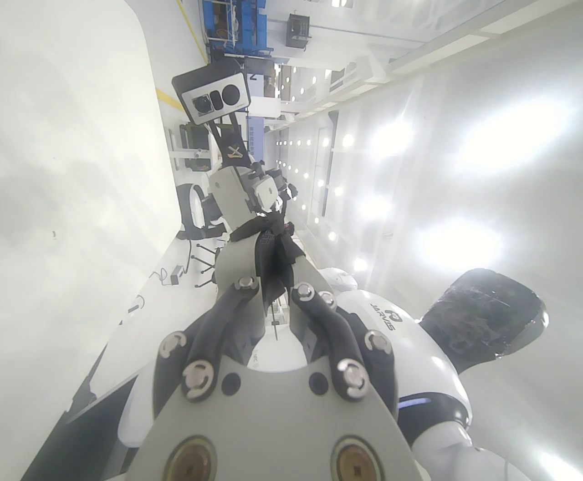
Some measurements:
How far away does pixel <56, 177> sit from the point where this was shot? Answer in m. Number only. 0.25
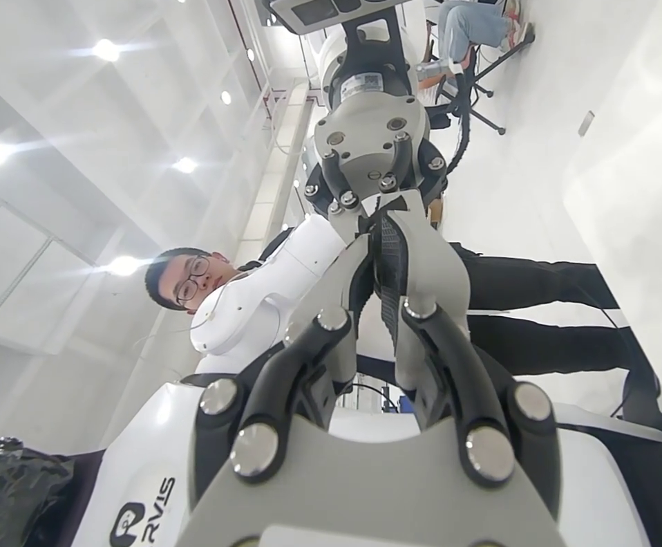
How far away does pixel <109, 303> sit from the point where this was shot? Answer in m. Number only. 4.12
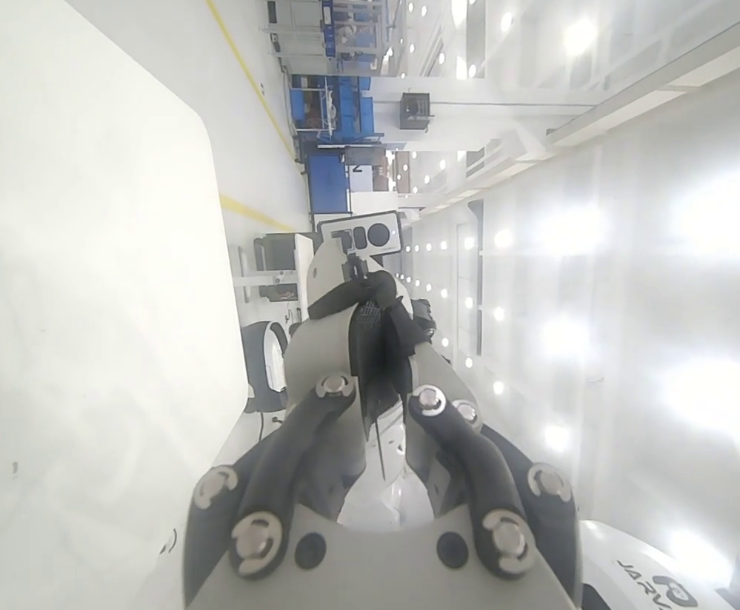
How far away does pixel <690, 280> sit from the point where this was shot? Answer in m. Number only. 3.36
